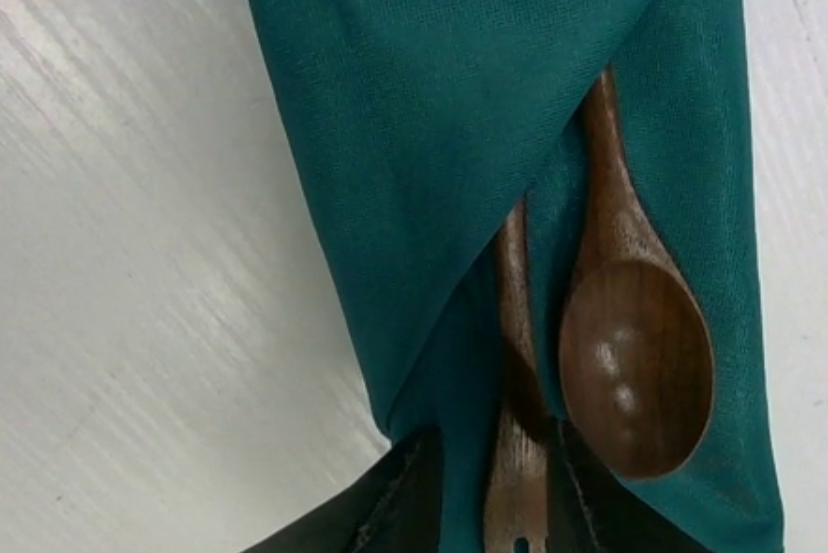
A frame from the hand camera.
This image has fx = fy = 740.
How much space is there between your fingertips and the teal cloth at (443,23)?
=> about 7.7 cm
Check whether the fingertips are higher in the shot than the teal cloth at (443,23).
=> no
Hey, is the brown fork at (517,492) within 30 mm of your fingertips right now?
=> yes
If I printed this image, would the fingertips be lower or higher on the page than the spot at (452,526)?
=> higher
